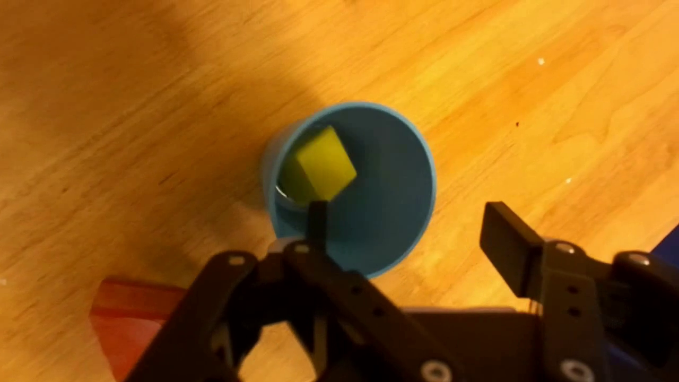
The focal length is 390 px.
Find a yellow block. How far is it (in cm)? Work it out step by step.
Position in the image: (329, 164)
Opposite edges: (298, 147), (333, 198)
Size in pixels = √((333 − 298)² + (198 − 147)²) = 62 px
Actual size ≈ 3.3 cm
Depth = focal length × actual size ÷ size in pixels = 390 × 3.3 ÷ 62 = 20.8 cm
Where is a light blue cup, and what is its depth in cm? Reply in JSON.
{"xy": [392, 175], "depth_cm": 20.0}
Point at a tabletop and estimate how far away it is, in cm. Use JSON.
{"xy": [557, 132], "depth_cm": 29.5}
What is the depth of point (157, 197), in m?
0.20
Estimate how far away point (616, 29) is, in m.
0.30
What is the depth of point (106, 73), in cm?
18.1
